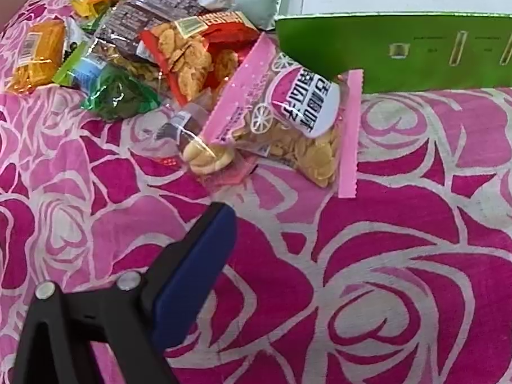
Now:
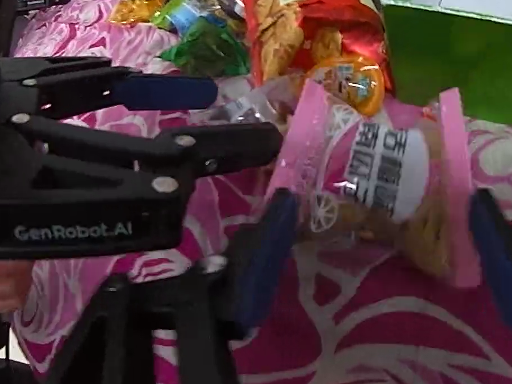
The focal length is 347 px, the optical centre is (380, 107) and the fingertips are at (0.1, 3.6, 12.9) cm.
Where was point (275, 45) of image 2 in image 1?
[191, 70]
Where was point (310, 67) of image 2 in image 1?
[217, 86]
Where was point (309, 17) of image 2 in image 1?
[213, 43]
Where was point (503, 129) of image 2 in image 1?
[377, 96]
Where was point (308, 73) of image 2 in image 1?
[218, 89]
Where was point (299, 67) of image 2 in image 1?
[208, 87]
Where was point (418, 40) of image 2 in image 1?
[306, 41]
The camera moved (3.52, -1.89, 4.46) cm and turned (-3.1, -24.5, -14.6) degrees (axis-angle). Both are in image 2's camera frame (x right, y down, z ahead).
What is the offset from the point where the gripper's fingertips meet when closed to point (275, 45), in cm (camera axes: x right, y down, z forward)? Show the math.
In image 1: (191, 70)
Lens distortion: too large to triangulate
Estimated depth ≈ 16.5 cm
Right of the camera ≈ -5.2 cm
Down from the camera ≈ -3.1 cm
Offset = (right, down, depth) − fingertips = (-5.2, -3.1, 16.5) − (0.1, 3.6, 12.9) = (-5.3, -6.7, 3.6) cm
Would closing now pinch that exact spot? no
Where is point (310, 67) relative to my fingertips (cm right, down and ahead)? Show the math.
In image 1: (217, 86)
Lens distortion: too large to triangulate
Estimated depth ≈ 18.1 cm
Right of the camera = (x − centre x) × depth / focal length = (310 − 380) × 18.1 / 347 = -3.7 cm
Down from the camera = (y − centre y) × depth / focal length = (67 − 107) × 18.1 / 347 = -2.1 cm
Offset = (right, down, depth) − fingertips = (-3.7, -2.1, 18.1) − (0.1, 3.6, 12.9) = (-3.8, -5.7, 5.2) cm
Would closing now pinch that exact spot? no
